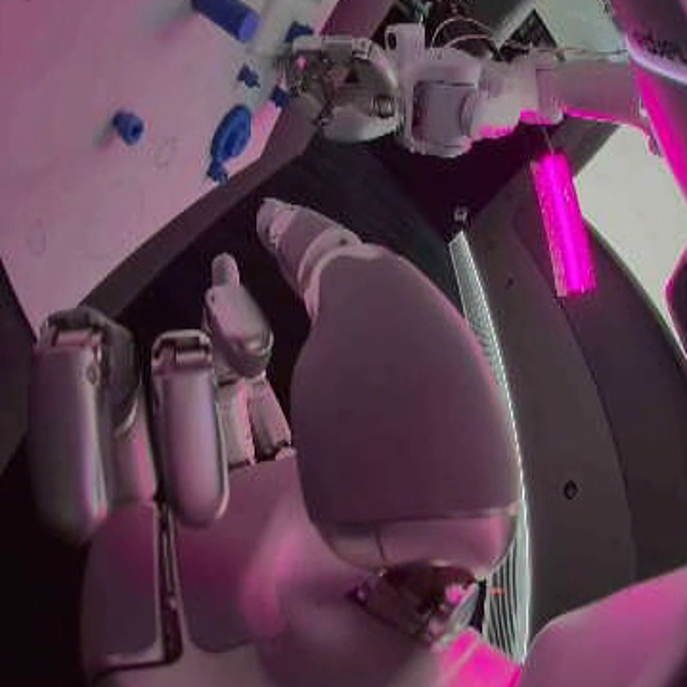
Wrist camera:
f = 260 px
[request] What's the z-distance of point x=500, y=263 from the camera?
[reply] Looks like 1.955 m.
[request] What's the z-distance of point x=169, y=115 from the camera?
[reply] Looks like 0.126 m.
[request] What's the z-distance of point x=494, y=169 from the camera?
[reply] Looks like 2.198 m.
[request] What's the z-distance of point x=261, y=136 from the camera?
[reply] Looks like 0.338 m.
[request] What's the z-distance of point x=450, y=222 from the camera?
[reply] Looks like 2.622 m.
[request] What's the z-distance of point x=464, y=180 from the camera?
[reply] Looks like 2.341 m.
